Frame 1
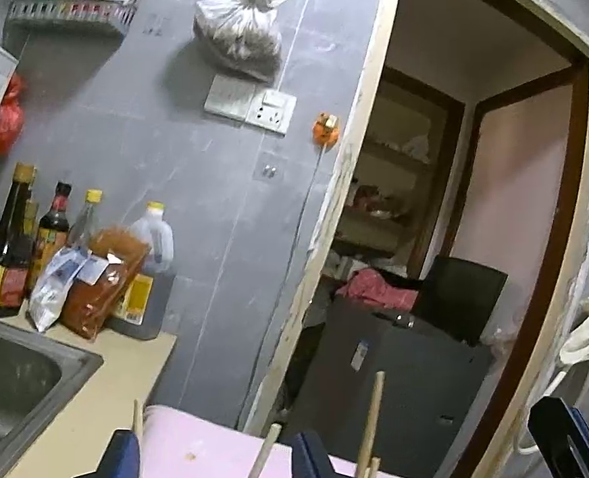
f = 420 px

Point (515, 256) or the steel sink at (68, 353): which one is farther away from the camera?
I'd go with point (515, 256).
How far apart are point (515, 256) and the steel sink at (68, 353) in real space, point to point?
Just about 1520mm.
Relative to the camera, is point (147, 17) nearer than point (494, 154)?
Yep
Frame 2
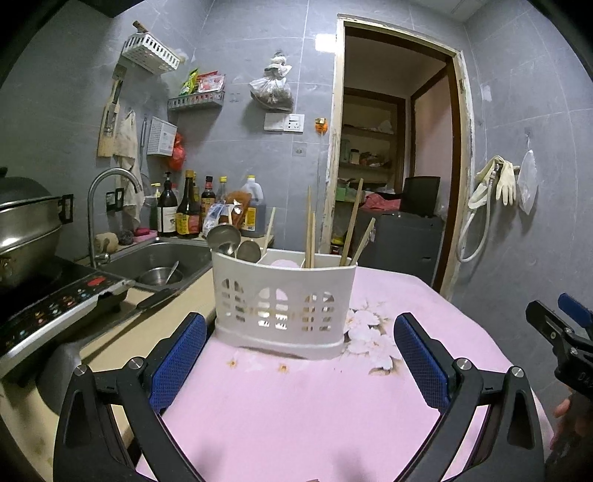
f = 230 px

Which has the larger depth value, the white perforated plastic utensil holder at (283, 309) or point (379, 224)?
Point (379, 224) sits farther back.
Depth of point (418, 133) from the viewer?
About 1684mm.
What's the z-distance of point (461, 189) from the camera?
Depth: 925mm.
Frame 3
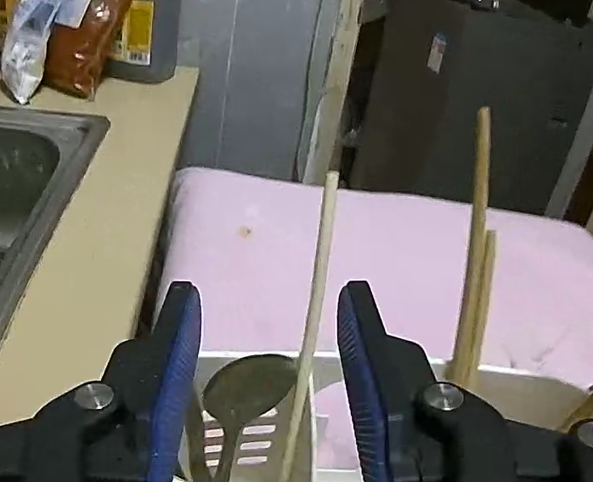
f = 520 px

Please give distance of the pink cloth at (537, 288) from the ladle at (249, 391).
Close to 364mm.
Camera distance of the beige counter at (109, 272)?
Roughly 382mm.
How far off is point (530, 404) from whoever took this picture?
205mm, roughly.
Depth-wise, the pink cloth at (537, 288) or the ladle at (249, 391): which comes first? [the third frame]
The ladle is in front.
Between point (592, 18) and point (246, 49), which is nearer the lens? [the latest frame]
The nearer one is point (246, 49).
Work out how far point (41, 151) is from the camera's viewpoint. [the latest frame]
Somewhere near 540mm.
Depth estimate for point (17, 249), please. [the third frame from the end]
Estimated at 585mm.
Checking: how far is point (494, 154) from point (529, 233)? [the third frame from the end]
Just about 572mm.
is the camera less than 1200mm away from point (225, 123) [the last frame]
Yep
